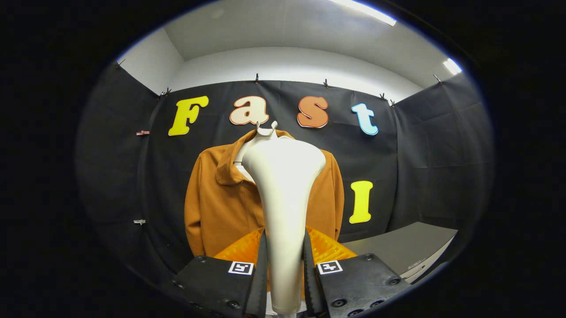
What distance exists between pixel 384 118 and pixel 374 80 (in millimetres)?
587

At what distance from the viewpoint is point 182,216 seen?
628 millimetres

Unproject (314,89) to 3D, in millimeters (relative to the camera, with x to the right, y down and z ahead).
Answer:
(196, -610, 881)

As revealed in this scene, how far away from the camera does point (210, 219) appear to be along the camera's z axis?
0.29 metres

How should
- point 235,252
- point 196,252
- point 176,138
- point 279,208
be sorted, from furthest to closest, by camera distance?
point 176,138 > point 196,252 > point 279,208 > point 235,252

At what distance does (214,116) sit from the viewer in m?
0.75

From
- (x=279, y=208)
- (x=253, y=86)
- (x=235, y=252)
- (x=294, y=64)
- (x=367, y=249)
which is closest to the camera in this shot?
(x=235, y=252)

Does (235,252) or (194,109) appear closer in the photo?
(235,252)

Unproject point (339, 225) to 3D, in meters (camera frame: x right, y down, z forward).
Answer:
(0.141, 0.183, 0.333)

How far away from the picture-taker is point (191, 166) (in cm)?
68.5

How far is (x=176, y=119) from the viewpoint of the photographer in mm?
710

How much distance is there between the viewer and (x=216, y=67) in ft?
2.79

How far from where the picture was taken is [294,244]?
10.4 centimetres

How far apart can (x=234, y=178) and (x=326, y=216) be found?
24.3 cm

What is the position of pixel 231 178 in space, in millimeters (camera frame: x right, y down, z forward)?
(-123, 34, 304)

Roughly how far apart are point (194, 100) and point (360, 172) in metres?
1.25

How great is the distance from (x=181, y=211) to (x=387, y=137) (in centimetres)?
149.3

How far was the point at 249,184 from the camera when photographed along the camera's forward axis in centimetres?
31.8

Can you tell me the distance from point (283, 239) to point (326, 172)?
28.7 cm

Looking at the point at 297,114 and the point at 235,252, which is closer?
the point at 235,252

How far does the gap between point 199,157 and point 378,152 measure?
1.04m

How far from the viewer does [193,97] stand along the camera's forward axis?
755mm

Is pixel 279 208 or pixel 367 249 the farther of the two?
pixel 367 249
